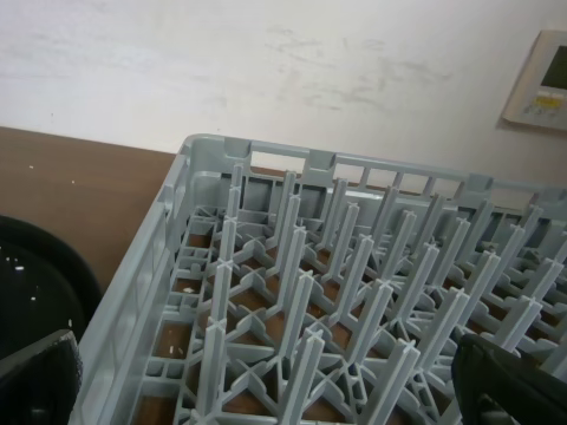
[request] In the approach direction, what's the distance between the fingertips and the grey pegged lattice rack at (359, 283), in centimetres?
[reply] 20.5 centimetres.
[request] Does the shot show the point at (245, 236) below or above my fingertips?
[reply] The point at (245, 236) appears above the fingertips in the shot.
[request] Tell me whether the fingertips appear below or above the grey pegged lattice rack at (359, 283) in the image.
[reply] The fingertips appear below the grey pegged lattice rack at (359, 283) in the image.
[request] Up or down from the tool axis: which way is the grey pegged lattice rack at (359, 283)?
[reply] Go down.
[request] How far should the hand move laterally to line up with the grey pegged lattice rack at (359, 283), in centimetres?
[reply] Best guess: 8.4 centimetres to the right.
